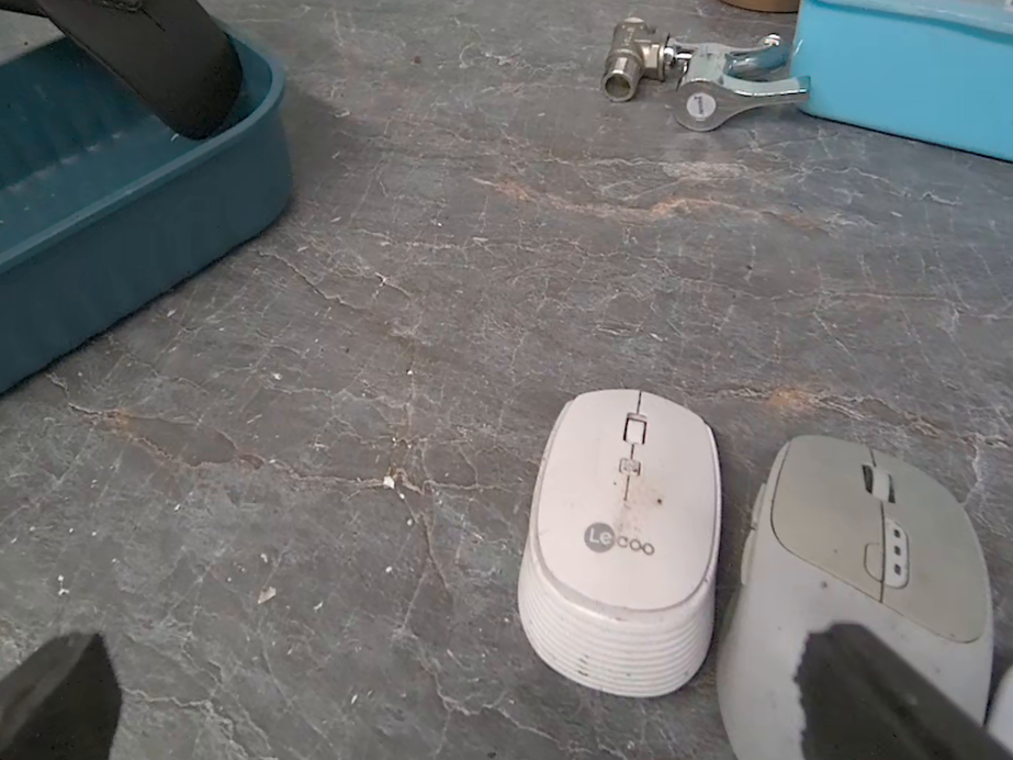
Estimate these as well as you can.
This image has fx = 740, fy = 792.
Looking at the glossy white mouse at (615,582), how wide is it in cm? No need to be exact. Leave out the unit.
6

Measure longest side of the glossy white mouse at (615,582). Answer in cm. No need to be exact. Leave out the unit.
10

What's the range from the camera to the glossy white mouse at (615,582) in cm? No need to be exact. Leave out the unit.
21

